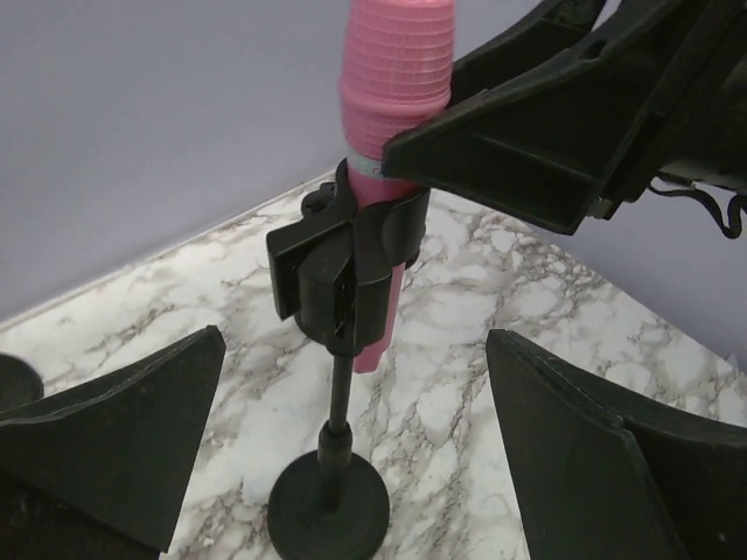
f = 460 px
How should I move, left or right, to get my gripper in line with the pink microphone seen at (398,57)?
[A] left
[B] right
Answer: B
In the direction the gripper is pointing, how far off is the pink microphone seen at (398,57)?
[A] 0.052 m
[B] 0.082 m
Answer: B
